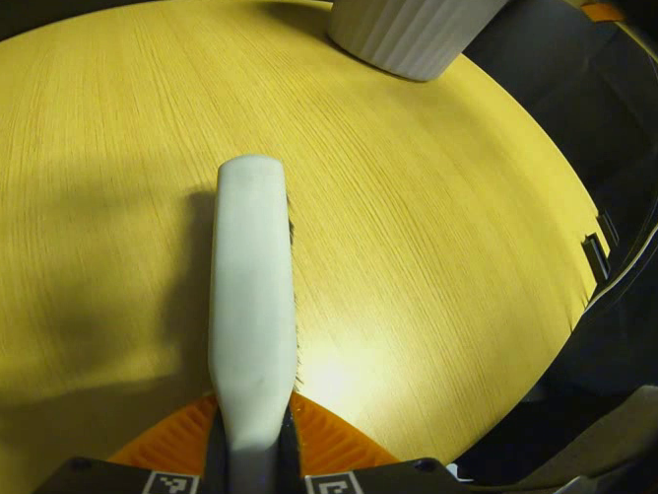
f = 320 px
hey which is further back, pixel (383, 37) or pixel (144, 447)
Tell me briefly. Answer: Looking at pixel (383, 37) and pixel (144, 447), the one further back is pixel (383, 37).
I'd like the distance from the camera to the broom at (250, 285). Tell me briefly. Answer: Looking through the camera, the broom at (250, 285) is about 0.120 metres away.
Is the distance from the camera to pixel (452, 309) smaller than the distance from the camera to pixel (437, 116)? Yes or no? Answer: yes
Pixel (115, 204) closer than 0.3 metres to the lens? Yes or no? Answer: yes
Less than 0.085 metres from the camera: is that where pixel (346, 239) is? Yes or no? Answer: no
